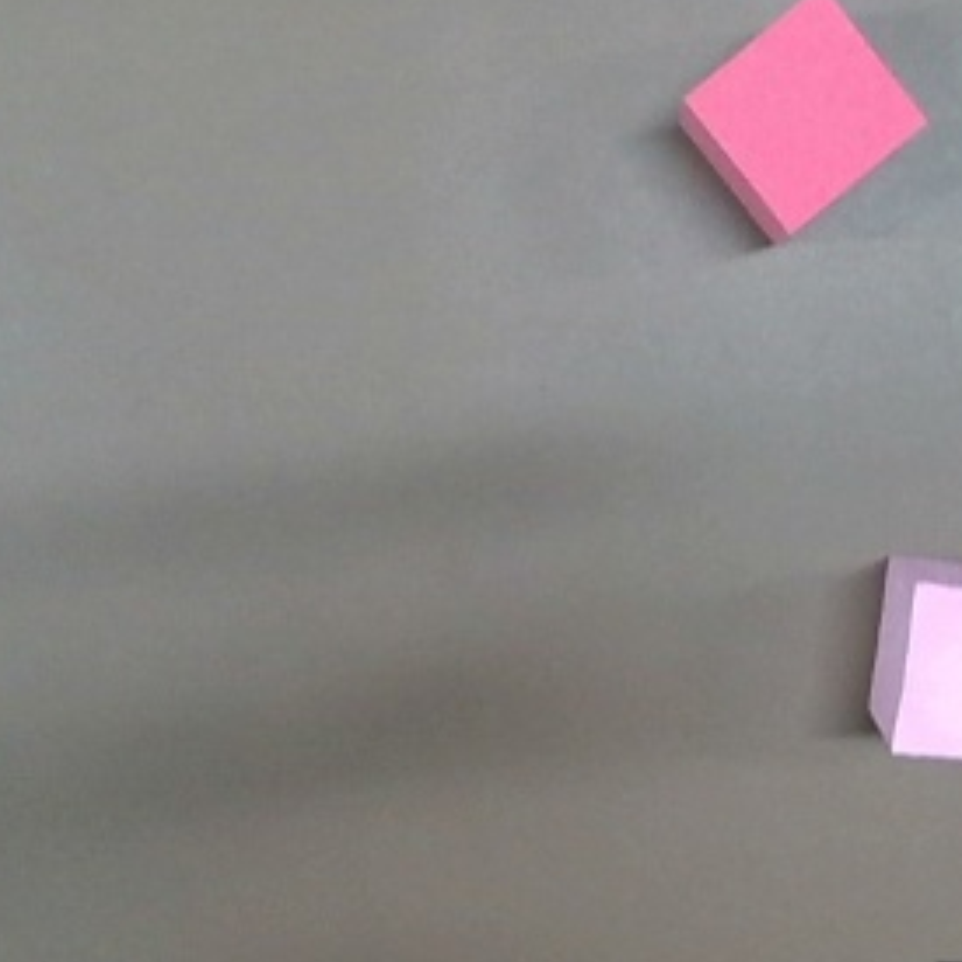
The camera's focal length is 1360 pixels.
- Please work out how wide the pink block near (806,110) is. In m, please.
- Roughly 0.065 m
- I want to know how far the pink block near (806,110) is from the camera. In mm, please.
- Roughly 455 mm
